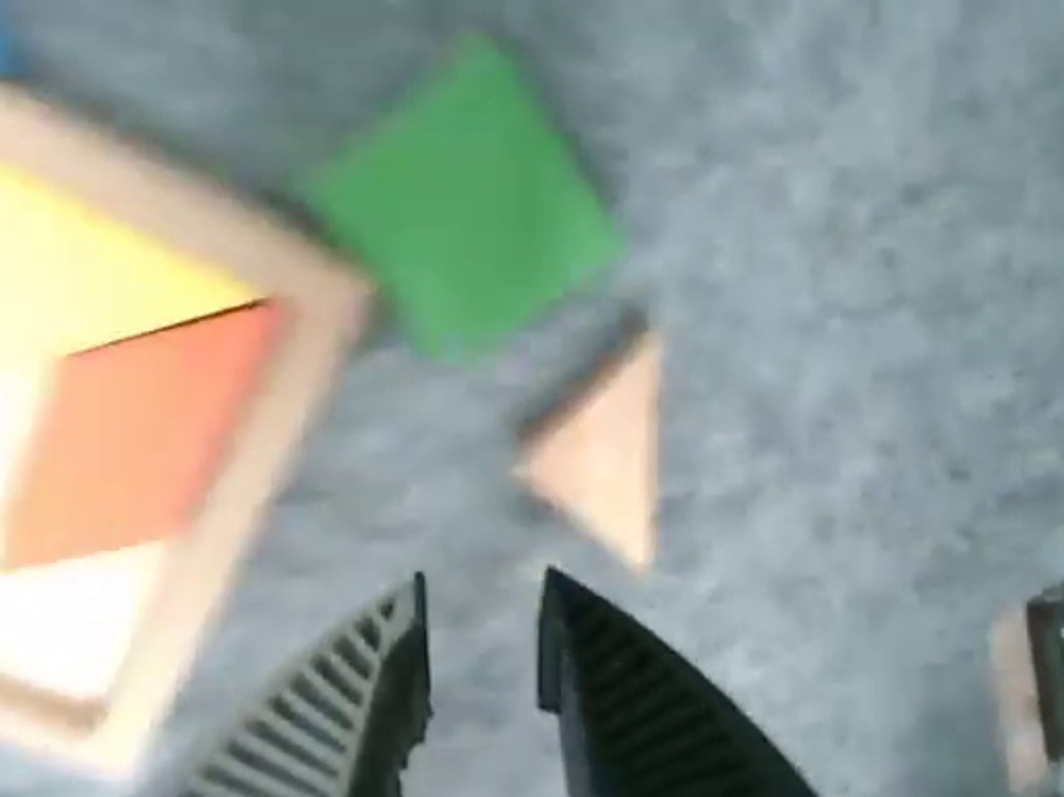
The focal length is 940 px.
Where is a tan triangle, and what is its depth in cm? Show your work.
Position in the image: (603, 446)
Edge pixels: (523, 448), (657, 451)
Apparent size = sqrt((657 - 523)**2 + (451 - 448)**2) = 134 px
Physical size ~ 2.3 cm
Depth = focal length * physical size / apparent size = 940 * 2.3 / 134 = 16.1 cm
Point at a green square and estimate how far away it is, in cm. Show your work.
Position in the image: (464, 197)
Edge pixels: (377, 280), (562, 133)
Apparent size = sqrt((562 - 377)**2 + (280 - 133)**2) = 236 px
Physical size ~ 3.6 cm
Depth = focal length * physical size / apparent size = 940 * 3.6 / 236 = 14.3 cm
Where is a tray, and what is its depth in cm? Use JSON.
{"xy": [220, 549], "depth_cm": 17.1}
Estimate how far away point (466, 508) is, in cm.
17.6
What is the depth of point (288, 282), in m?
0.15
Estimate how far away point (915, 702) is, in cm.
20.3
